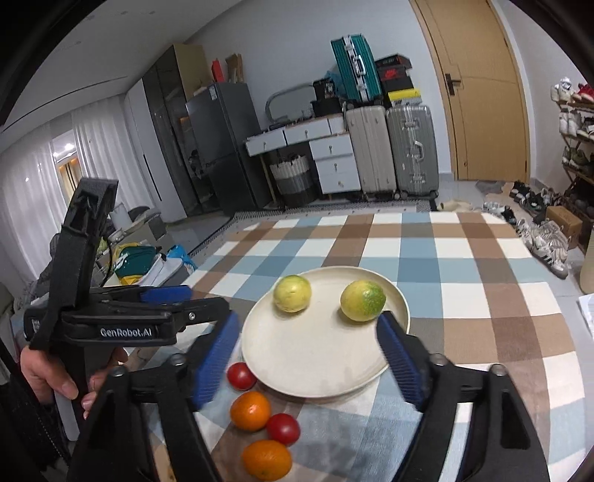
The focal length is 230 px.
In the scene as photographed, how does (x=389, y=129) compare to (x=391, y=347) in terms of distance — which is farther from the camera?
(x=389, y=129)

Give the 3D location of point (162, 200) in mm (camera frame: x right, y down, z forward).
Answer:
(-2209, -870, 2868)

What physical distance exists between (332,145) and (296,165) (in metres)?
0.374

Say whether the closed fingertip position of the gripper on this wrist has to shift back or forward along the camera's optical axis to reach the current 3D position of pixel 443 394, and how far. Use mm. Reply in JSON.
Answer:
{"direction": "back", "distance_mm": 75}

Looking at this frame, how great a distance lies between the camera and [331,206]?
188.4cm

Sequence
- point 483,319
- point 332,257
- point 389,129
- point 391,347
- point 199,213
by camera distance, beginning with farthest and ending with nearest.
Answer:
point 199,213, point 389,129, point 332,257, point 483,319, point 391,347

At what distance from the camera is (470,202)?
1379 mm

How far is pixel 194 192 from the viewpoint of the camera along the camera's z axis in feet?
8.637

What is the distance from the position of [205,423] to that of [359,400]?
0.552ft

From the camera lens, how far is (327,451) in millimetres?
144

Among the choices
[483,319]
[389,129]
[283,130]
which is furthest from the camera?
[283,130]

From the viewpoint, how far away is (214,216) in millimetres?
2666

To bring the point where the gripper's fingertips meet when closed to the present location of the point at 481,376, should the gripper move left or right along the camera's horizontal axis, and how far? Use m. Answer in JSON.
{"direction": "right", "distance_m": 0.066}

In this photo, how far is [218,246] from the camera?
180.3 centimetres

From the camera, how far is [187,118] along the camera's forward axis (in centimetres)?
199.3

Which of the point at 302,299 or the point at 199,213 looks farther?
the point at 199,213

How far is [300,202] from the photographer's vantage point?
2.050 m

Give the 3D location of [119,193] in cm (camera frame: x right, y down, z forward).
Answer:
(-281.0, -95.6, 243.2)

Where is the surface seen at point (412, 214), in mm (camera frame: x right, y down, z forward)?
(235, -96, 470)

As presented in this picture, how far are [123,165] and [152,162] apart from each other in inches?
22.35

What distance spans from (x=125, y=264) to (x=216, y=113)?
70.20 inches

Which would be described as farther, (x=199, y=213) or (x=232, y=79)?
(x=199, y=213)

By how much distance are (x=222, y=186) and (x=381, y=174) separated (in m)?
1.625

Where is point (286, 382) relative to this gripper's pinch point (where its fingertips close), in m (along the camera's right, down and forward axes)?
(-0.024, 0.092, 0.079)

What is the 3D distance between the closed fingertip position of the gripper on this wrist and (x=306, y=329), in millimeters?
155

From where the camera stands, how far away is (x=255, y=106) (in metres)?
2.077

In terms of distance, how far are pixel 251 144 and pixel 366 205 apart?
117.0 cm
